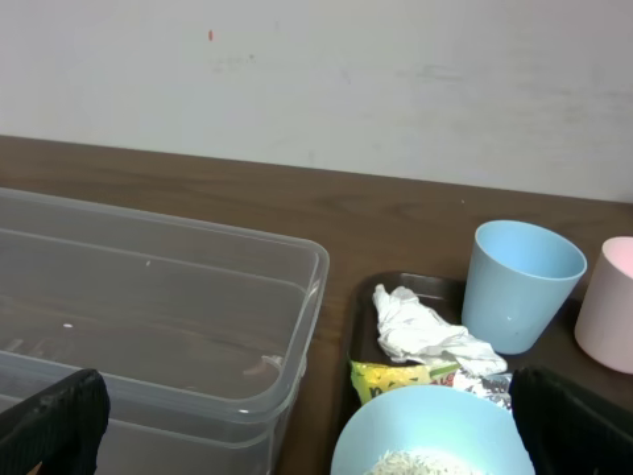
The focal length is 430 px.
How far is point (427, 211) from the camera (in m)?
0.533
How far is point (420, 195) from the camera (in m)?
0.568
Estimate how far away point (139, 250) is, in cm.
29.3
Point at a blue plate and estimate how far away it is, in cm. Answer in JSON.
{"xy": [421, 416], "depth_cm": 23.8}
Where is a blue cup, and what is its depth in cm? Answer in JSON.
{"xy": [521, 305], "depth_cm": 29.2}
